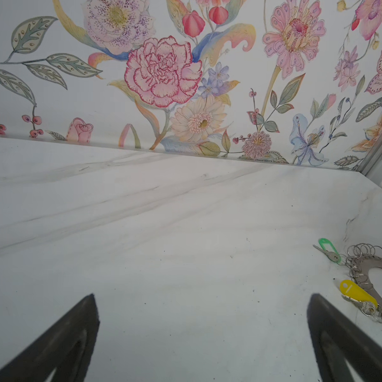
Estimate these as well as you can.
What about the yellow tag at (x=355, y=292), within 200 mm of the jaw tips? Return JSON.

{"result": false}

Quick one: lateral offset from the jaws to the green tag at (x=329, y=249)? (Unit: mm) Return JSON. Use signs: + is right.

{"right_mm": 230}

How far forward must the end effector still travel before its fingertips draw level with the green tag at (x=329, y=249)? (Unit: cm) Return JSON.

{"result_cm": 23.1}

